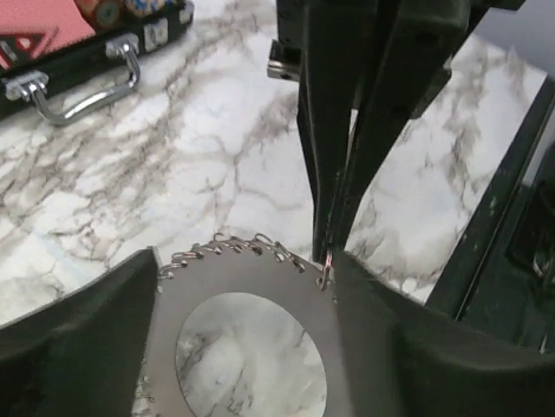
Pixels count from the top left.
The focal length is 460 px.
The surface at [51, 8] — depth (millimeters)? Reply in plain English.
The camera is separated from the surface at [51, 8] by 423 mm.
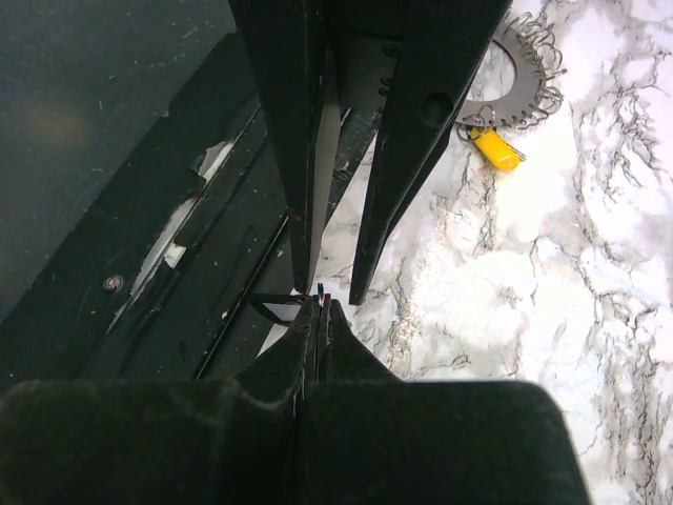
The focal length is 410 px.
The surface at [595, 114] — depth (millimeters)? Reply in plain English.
The camera is separated from the surface at [595, 114] by 365 mm.
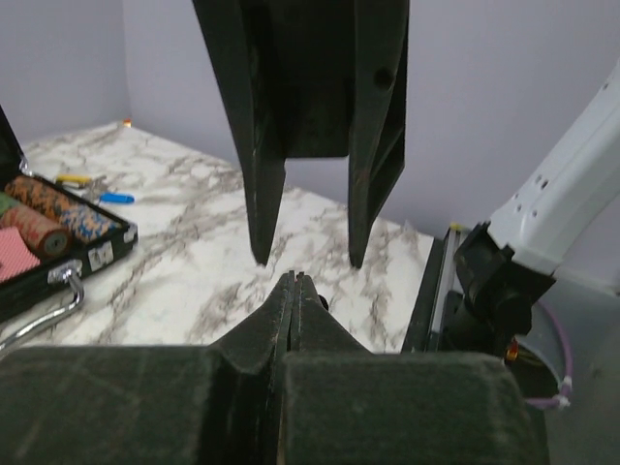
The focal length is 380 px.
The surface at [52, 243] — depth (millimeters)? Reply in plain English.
The camera is separated from the surface at [52, 243] by 419 mm.
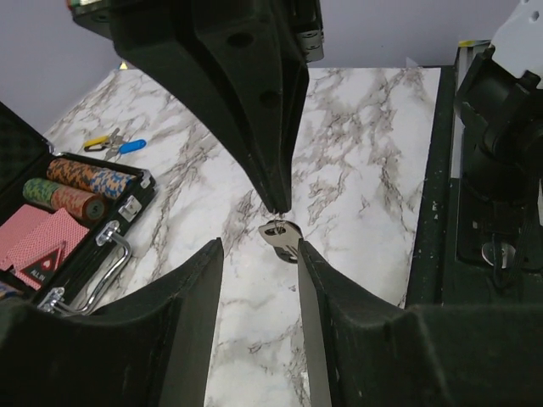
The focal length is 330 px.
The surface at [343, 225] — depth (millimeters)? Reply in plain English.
The camera is separated from the surface at [343, 225] by 377 mm.
